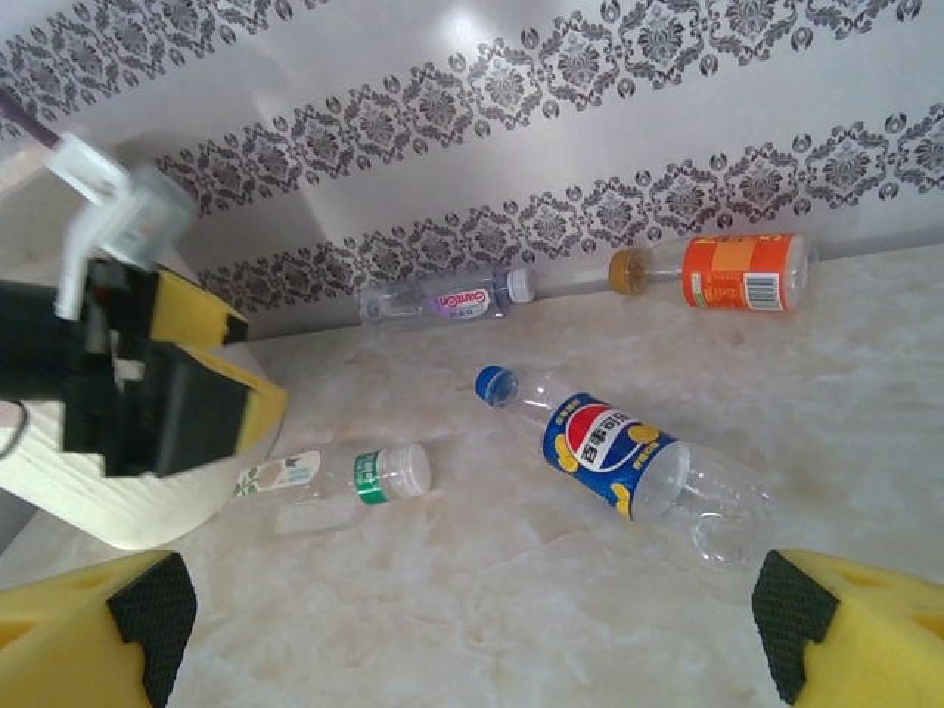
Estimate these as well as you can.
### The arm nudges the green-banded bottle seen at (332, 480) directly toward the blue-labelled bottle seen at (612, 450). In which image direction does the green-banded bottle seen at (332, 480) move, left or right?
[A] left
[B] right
[B]

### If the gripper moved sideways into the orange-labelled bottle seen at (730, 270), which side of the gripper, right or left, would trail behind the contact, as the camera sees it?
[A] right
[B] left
[B]

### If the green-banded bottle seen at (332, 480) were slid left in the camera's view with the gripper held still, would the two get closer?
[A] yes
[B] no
[B]

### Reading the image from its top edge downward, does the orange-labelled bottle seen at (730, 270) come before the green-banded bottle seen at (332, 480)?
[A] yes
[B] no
[A]

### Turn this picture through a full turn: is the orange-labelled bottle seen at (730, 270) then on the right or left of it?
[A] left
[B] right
[B]

